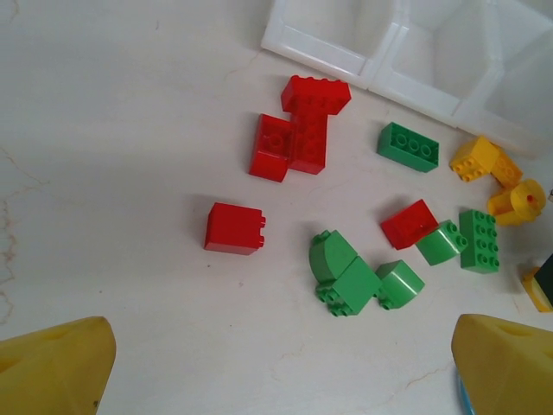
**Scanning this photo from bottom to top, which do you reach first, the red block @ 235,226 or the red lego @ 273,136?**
the red block

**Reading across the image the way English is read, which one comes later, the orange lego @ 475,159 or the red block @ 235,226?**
the orange lego

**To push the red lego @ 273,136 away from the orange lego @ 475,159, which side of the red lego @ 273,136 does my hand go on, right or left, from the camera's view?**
right

